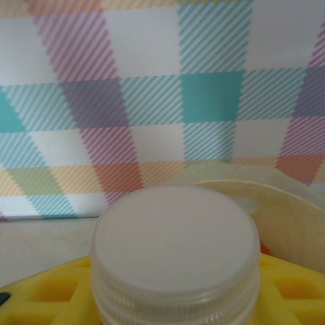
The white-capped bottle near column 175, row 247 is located 0.035 metres from the end effector's fingertips.
